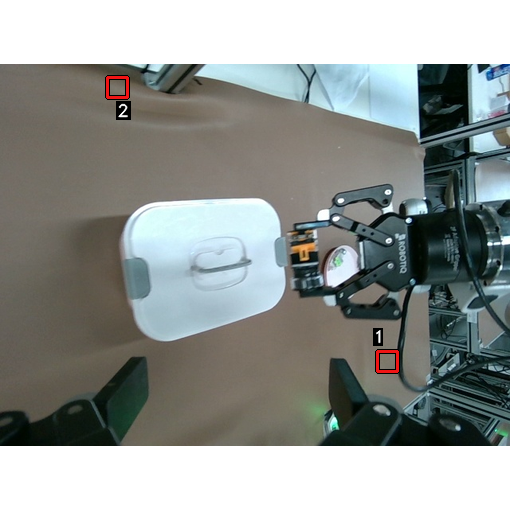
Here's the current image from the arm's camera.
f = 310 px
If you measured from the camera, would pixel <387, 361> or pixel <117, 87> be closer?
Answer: The nearer one is pixel <117, 87>.
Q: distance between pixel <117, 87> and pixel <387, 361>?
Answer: Close to 1264 mm.
